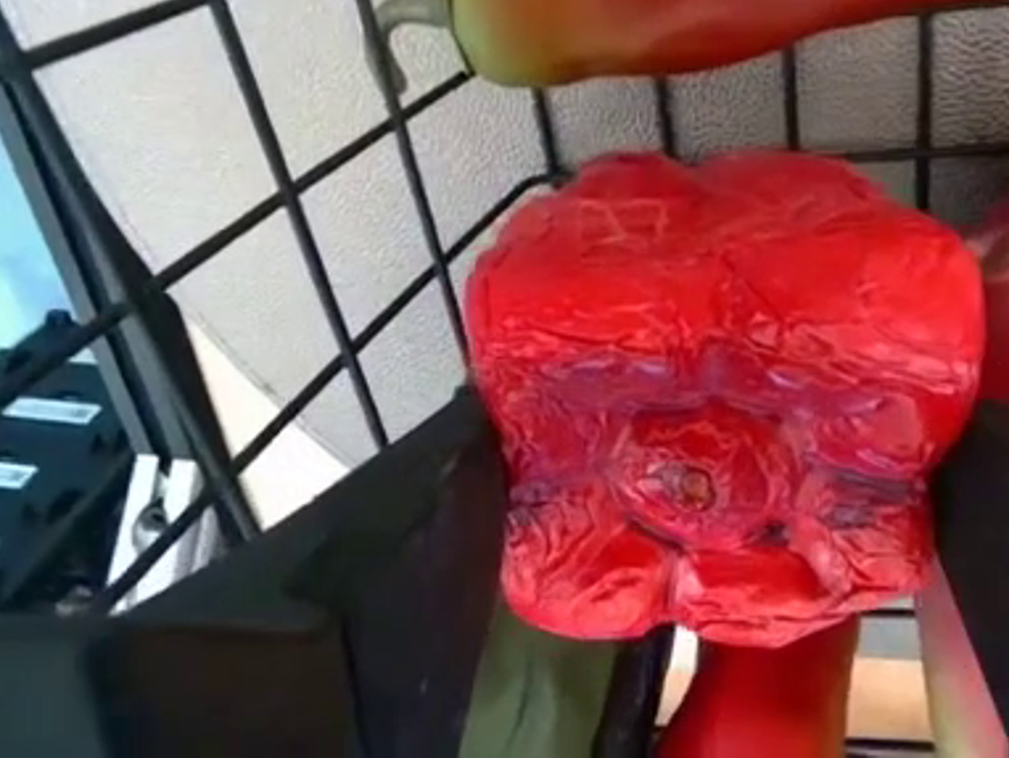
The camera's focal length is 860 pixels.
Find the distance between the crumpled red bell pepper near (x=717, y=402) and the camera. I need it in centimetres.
Estimated at 9cm.

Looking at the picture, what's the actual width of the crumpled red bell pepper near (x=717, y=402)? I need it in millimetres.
Just about 51mm.

